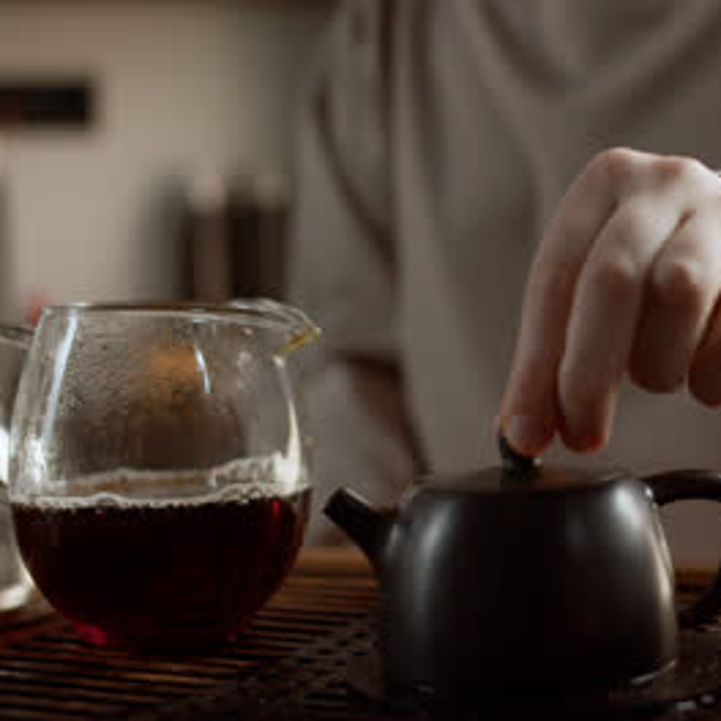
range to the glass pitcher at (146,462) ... 668 millimeters.
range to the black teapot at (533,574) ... 574 millimeters.
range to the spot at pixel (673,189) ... 614 millimeters.
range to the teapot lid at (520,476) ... 601 millimeters.
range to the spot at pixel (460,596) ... 579 millimeters.
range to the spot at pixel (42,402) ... 674 millimeters.
